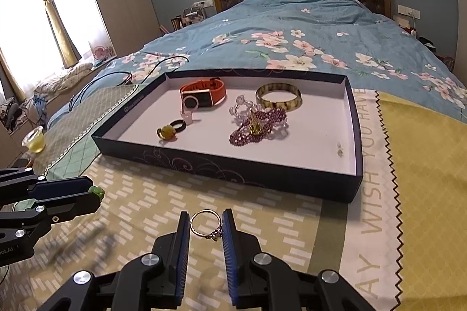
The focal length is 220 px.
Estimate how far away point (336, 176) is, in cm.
13.7
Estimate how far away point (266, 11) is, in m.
1.262
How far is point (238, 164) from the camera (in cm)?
17.5
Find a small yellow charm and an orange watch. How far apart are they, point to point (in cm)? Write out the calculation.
Small yellow charm: at (167, 132), depth ≈ 25.8 cm
Orange watch: at (207, 92), depth ≈ 28.1 cm
Difference in the image plane ≈ 7.5 cm
Depth difference = 28.1 − 25.8 = 2.3 cm
Total distance = √(difference in the image plane² + depth difference²) = √(7.5² + 2.3²) = 7.8 cm
